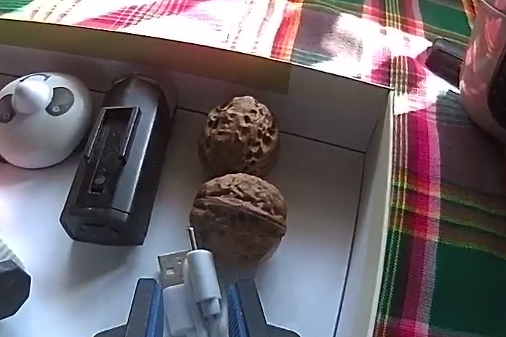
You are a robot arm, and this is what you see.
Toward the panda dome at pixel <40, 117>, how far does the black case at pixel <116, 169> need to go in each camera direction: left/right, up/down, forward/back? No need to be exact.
left: 33mm / up: 20mm / forward: 21mm
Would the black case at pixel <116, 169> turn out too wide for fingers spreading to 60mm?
nope
